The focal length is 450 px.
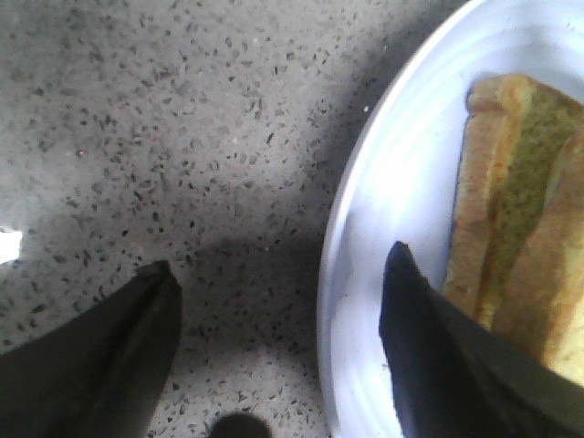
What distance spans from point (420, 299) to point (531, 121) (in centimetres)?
9.2

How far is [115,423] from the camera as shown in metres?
0.080

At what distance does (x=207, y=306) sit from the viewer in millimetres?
138

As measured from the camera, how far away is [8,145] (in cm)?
11.5

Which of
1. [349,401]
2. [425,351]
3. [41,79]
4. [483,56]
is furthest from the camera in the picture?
[483,56]

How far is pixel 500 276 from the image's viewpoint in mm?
154

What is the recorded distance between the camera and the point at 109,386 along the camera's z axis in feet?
0.251

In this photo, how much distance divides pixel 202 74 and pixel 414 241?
0.093 m

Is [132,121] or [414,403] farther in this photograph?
[132,121]

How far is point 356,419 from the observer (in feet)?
0.467

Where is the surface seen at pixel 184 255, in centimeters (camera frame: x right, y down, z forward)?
(-3.2, 1.7, 13.4)

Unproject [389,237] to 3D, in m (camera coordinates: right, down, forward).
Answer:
(0.034, 0.014, 0.156)

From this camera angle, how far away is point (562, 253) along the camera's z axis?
118 millimetres

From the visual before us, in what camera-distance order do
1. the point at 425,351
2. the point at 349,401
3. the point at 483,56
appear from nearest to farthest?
the point at 425,351
the point at 349,401
the point at 483,56

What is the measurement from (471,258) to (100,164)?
125mm

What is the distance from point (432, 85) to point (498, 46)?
0.106 feet

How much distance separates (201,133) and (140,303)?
60mm

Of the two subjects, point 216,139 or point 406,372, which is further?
point 216,139

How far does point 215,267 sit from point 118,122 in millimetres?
51

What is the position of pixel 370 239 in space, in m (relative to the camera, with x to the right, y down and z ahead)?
(0.026, 0.014, 0.149)

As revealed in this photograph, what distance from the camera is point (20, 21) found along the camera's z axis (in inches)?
4.50

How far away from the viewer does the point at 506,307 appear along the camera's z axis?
0.127 m

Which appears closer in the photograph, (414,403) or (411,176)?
(414,403)
